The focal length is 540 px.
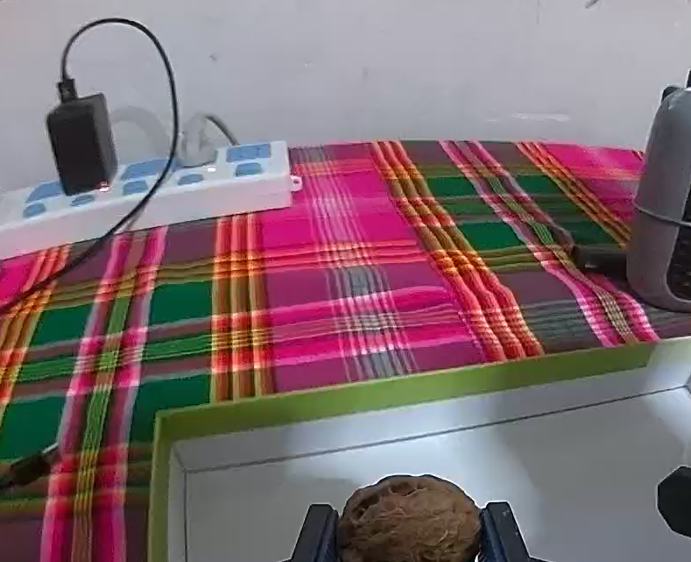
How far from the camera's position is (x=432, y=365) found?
24.4cm

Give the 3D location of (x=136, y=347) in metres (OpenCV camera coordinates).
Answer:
(-0.108, 0.030, 0.260)

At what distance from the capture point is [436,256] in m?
0.32

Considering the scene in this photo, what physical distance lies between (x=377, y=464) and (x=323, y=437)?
2.3 cm

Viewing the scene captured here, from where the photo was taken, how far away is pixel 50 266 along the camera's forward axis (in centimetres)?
33.5

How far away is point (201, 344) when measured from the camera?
0.26 meters

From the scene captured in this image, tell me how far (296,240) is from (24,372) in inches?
7.11

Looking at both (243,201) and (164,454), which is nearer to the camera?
(164,454)

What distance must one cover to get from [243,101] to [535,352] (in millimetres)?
383

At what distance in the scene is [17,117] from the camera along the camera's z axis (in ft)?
1.51

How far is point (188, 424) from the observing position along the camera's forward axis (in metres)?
0.18

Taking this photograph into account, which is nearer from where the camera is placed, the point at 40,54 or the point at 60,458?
the point at 60,458

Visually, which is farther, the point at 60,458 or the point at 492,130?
the point at 492,130

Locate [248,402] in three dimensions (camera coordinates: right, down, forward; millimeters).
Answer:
(-34, 41, 183)

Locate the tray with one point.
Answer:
(409, 392)

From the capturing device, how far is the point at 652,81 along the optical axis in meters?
0.53

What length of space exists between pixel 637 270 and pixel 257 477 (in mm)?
228

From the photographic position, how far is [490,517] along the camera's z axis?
3.98 inches
